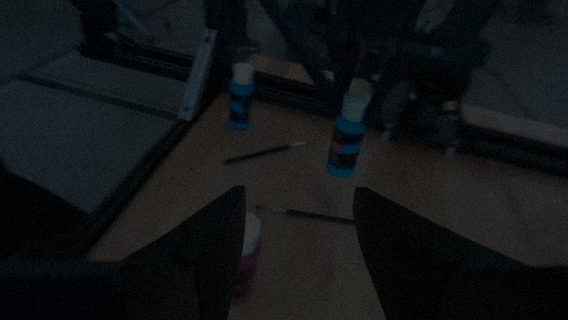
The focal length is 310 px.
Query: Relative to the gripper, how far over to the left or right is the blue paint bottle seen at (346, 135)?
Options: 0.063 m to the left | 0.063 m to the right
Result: 0.063 m to the right
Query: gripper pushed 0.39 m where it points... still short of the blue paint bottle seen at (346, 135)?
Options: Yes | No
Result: No
